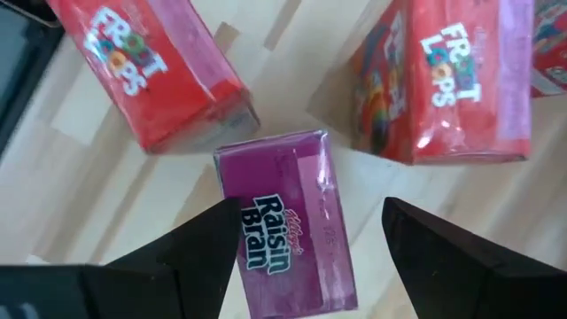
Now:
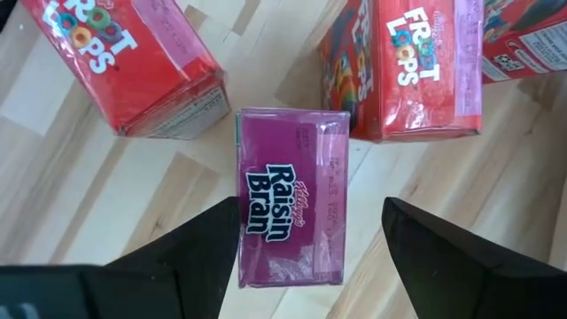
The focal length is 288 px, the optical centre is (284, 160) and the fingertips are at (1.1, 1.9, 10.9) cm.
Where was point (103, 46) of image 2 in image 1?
[136, 70]
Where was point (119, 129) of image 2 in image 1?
[147, 149]
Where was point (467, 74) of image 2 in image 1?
[512, 94]
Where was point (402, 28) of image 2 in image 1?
[438, 46]
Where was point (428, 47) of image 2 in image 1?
[467, 65]
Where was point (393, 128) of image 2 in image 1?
[426, 152]
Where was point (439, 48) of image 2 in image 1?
[480, 66]
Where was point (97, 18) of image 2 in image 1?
[132, 43]
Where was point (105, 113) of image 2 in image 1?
[136, 133]
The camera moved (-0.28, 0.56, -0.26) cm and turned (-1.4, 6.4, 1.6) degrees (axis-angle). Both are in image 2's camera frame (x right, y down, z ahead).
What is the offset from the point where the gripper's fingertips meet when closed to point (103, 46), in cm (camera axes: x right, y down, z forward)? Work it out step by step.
In image 1: (136, 70)
Lens distortion: small
Corrected for the turn = (136, 70) rotated by (1.4, -6.4, -1.6) degrees = (88, 61)
Parallax in x = 88 - 103 = -15 px
Pixels from centre = 88 - 284 = -196 px
Depth = (focal length * move right - pixels from centre * move ahead) / parallax = (288 * (-0.28) - (-196) * (-0.26)) / (-15) = (-80.64 - 50.96) / (-15) = -131.6 / (-15) = 8.8 cm
Right of the camera = (x - centre x) * depth / focal length = (103 - 284) * 8.8 / 288 = -5.5 cm
Down from the camera = (y - centre y) * depth / focal length = (46 - 160) * 8.8 / 288 = -3.5 cm
From the fingertips = (right, down, depth) - fingertips = (-5.5, -3.5, 8.8) - (1.1, 1.9, 10.9) = (-6.6, -5.4, -2.1) cm
Between the fingers? no
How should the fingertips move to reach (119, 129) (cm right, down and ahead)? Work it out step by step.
In image 1: (147, 149)
Lens distortion: small
Corrected for the turn = (147, 149) rotated by (1.4, -6.4, -1.6) degrees = (105, 146)
Parallax in y = 146 - 129 = 17 px
Pixels from centre = 146 - 160 = -14 px
Depth = (focal length * move down - pixels from centre * move ahead) / parallax = (288 * 0.56 - (-14) * (-0.26)) / 17 = (161.28 - 3.64) / 17 = 157.64 / 17 = 9.3 cm
Right of the camera = (x - centre x) * depth / focal length = (119 - 284) * 9.3 / 288 = -5.3 cm
Down from the camera = (y - centre y) * depth / focal length = (129 - 160) * 9.3 / 288 = -1.0 cm
From the fingertips = (right, down, depth) - fingertips = (-5.3, -1.0, 9.3) - (1.1, 1.9, 10.9) = (-6.4, -2.9, -1.6) cm
Between the fingers? no
